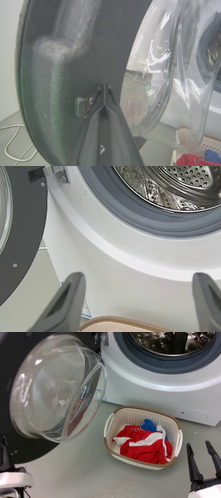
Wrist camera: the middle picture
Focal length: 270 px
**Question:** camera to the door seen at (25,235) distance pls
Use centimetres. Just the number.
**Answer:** 51.4

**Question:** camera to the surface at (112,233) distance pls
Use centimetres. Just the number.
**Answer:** 55.4

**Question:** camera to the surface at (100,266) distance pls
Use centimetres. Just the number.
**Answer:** 59.7

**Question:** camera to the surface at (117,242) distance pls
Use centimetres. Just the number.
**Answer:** 55.9

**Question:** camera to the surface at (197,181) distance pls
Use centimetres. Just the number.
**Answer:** 79.2

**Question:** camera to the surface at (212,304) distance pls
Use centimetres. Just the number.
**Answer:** 8.9

